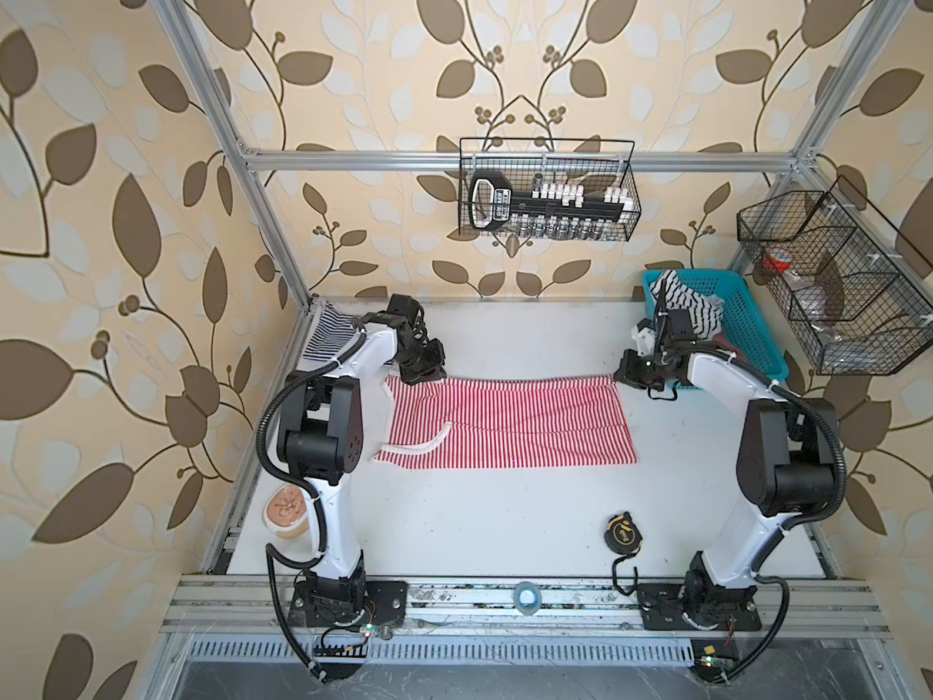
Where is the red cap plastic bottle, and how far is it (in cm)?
(805, 290), 71.5 cm
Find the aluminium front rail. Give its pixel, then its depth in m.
(198, 606), 0.765 m
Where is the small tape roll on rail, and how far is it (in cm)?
(528, 597), 76.6 cm
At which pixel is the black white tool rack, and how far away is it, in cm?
(545, 209), 85.1 cm
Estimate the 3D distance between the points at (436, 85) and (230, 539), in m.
0.970
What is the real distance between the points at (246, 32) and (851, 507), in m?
1.418
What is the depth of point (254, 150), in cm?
92.2
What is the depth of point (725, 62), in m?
0.802
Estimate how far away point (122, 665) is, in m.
0.660
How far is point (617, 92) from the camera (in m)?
0.848
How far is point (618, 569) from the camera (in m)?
0.798
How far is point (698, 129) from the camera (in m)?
0.895
